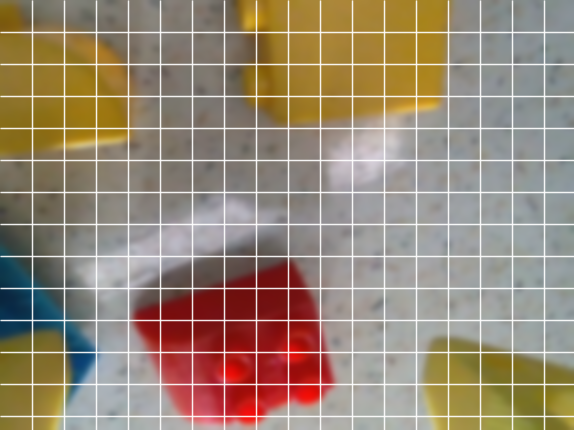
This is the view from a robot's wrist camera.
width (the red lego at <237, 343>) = 44 millimetres
